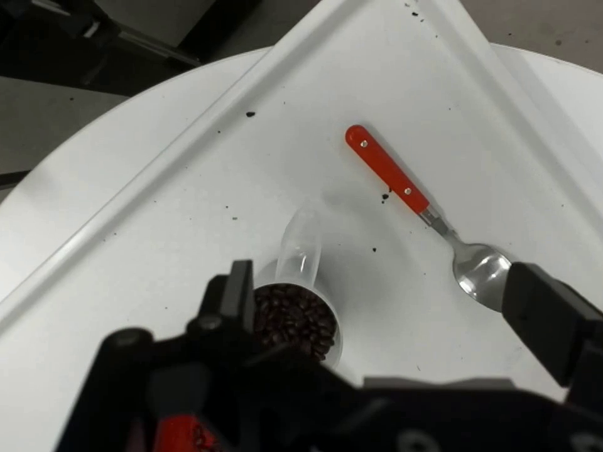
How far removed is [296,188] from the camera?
37.6cm

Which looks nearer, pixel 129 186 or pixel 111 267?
pixel 129 186

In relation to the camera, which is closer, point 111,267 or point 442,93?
point 442,93

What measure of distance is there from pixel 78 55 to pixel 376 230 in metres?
0.443

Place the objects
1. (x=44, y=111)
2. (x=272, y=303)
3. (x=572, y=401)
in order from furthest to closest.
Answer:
(x=44, y=111)
(x=272, y=303)
(x=572, y=401)

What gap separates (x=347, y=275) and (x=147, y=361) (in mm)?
302

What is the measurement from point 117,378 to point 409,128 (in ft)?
1.029

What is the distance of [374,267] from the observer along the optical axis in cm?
38.8

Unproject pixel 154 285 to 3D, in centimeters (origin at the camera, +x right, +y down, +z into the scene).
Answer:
(-12.9, 5.2, 40.1)

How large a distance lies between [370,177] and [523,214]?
125 millimetres

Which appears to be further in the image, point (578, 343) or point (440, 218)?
point (440, 218)

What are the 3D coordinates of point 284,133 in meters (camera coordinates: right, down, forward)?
(-0.013, -0.074, 0.366)

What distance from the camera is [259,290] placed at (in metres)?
0.328

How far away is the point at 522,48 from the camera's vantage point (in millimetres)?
1028

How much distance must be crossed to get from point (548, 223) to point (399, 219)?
4.61 inches

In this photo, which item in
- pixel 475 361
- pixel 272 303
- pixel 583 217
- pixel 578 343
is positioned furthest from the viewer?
pixel 475 361

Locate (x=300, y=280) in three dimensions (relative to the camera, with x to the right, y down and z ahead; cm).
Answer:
(-0.1, 3.8, 31.4)

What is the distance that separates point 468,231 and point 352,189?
0.101 metres

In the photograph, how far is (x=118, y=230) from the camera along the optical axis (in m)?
0.390

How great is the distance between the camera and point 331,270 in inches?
15.37

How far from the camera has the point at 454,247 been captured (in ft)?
1.241

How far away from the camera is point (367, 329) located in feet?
1.317

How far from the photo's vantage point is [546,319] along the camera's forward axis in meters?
0.137
